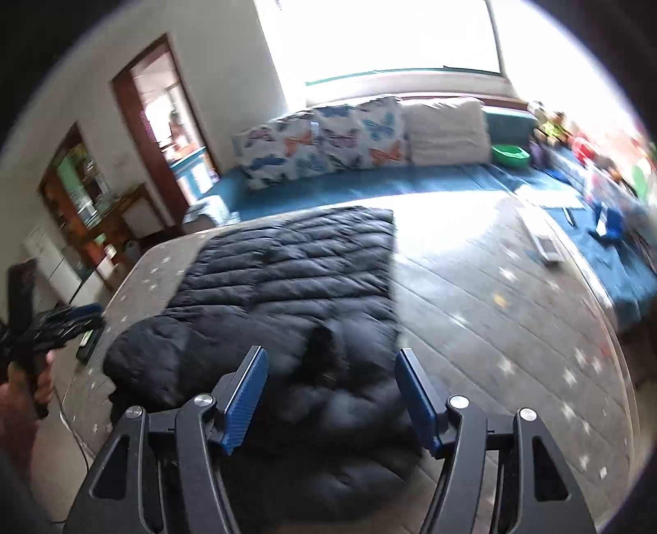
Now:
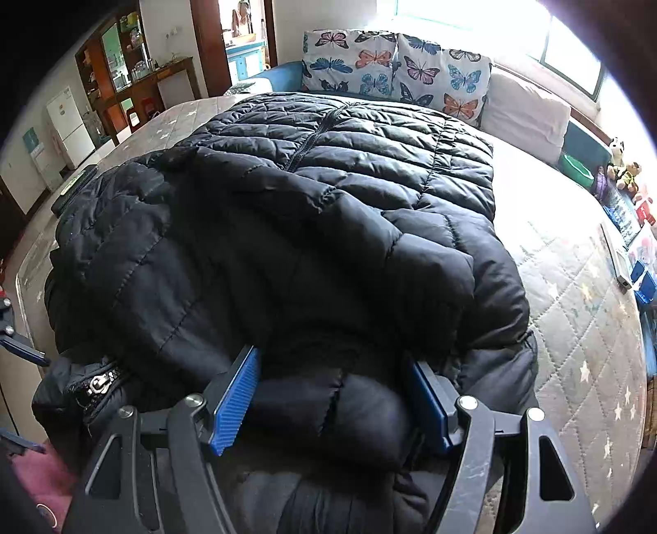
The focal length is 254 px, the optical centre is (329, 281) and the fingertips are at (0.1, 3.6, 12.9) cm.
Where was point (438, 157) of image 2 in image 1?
[342, 260]
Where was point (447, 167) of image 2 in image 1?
[349, 267]
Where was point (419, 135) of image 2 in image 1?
[328, 244]
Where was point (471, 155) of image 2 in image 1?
[367, 244]
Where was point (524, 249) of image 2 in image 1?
[423, 297]
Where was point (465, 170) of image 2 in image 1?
[362, 262]
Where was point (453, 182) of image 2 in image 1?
[352, 280]
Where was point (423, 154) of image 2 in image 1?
[331, 263]
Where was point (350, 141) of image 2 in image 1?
[281, 272]
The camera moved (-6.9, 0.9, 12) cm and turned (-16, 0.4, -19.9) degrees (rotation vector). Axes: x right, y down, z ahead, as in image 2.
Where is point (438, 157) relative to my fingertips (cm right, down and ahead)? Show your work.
Match in image 1: (342, 260)
Lens distortion: too large to triangulate
Depth ≈ 22.0 cm
Right of the camera ≈ 11.2 cm
Down from the camera ≈ -12.7 cm
Offset = (right, down, depth) - fingertips = (11.2, -12.7, 22.0) - (0.1, 3.6, 12.9) = (11.1, -16.3, 9.1) cm
Would the fingertips close on that exact spot? no
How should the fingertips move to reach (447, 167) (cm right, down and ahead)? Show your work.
Match in image 1: (349, 267)
Lens distortion: too large to triangulate
Depth ≈ 21.0 cm
Right of the camera ≈ 11.6 cm
Down from the camera ≈ -11.1 cm
Offset = (right, down, depth) - fingertips = (11.6, -11.1, 21.0) - (0.1, 3.6, 12.9) = (11.5, -14.7, 8.1) cm
Would the fingertips close on that exact spot? no
